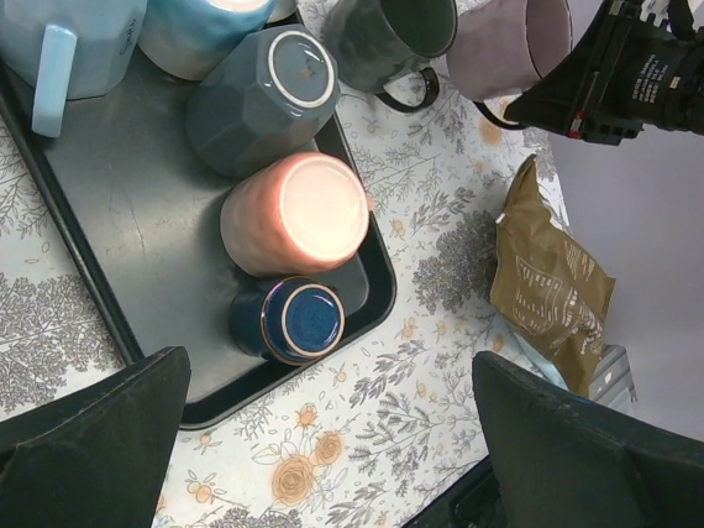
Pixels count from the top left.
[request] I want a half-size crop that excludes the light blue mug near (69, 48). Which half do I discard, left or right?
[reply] left
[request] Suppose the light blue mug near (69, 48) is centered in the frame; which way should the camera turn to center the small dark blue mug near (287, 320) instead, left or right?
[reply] right
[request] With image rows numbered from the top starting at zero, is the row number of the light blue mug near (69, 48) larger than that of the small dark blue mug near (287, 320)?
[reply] no
